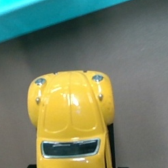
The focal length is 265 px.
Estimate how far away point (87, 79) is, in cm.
15.0
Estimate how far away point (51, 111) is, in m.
0.140
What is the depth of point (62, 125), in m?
0.138
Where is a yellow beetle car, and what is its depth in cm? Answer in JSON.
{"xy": [73, 156], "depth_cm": 13.4}
